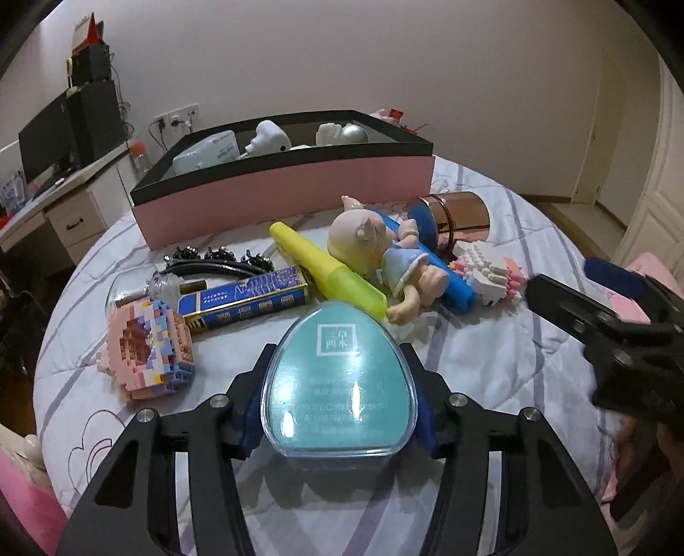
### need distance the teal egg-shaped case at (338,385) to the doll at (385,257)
0.081 m

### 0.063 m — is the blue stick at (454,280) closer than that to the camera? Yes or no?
no

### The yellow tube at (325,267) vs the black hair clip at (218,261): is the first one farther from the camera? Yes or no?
no

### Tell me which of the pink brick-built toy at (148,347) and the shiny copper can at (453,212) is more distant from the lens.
the shiny copper can

